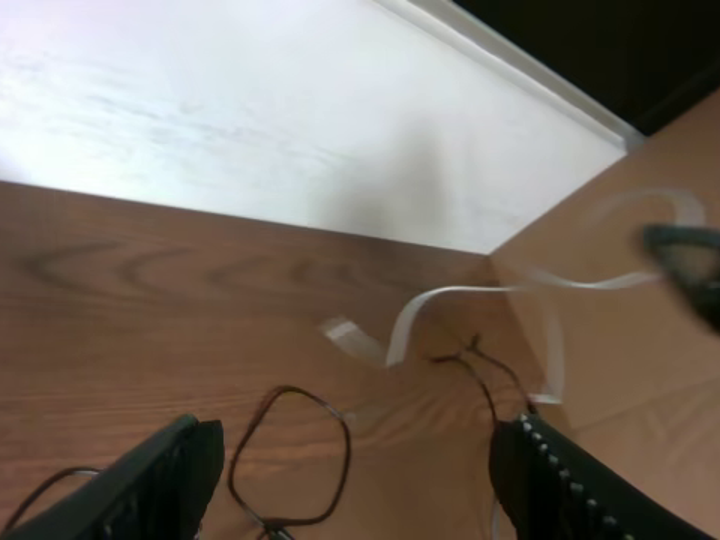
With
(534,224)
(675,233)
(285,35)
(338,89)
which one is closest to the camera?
(675,233)

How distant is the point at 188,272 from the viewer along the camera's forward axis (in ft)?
1.983

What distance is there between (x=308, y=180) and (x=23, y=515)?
0.485m

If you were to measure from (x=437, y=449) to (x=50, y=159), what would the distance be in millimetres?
613

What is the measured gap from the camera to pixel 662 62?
79.4 centimetres

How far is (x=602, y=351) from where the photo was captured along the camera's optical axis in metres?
0.925

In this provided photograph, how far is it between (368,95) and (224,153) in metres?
0.188

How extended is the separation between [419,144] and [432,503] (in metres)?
0.493

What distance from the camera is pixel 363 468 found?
2.000ft

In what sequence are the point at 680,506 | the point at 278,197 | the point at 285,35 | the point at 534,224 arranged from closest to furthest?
the point at 285,35, the point at 278,197, the point at 680,506, the point at 534,224

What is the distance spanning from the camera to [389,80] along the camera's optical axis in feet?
1.884

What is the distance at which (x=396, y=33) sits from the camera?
0.520 meters

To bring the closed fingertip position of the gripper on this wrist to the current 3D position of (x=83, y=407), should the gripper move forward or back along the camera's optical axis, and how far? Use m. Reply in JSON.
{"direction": "forward", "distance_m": 0.359}

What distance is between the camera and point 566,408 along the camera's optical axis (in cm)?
97.0

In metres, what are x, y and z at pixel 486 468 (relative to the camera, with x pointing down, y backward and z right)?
(0.306, -0.747, 0.195)

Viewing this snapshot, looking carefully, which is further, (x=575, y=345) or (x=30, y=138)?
(x=575, y=345)

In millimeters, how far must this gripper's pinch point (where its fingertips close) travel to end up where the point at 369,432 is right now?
579

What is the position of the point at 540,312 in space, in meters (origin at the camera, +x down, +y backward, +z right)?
(0.090, -1.020, 0.378)

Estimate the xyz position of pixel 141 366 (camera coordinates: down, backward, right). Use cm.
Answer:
(10.1, -50.8, -22.9)

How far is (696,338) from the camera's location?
815mm

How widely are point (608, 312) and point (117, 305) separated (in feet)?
2.738

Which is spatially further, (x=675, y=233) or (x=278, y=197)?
(x=278, y=197)

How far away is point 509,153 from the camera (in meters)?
0.790

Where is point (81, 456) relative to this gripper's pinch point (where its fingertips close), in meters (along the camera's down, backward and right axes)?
(0.133, -0.336, -0.248)

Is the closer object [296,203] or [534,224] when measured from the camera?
[296,203]

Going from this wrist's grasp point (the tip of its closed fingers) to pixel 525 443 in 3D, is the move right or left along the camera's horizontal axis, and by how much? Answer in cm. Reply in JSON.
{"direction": "right", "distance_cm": 3.2}

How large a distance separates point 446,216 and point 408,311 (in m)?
0.200
